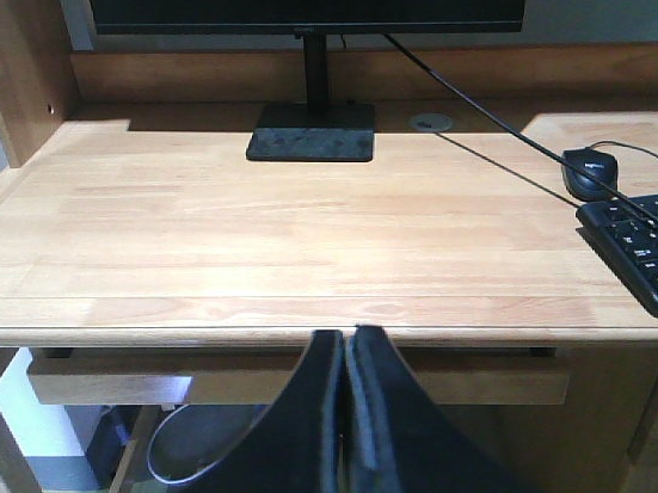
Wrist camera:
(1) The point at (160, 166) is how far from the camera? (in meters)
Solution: 0.796
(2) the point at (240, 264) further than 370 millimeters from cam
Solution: yep
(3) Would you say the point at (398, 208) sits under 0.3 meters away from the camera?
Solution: nope
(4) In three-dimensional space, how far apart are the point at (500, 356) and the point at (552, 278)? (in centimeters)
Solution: 9.6
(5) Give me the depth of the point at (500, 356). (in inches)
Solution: 21.8
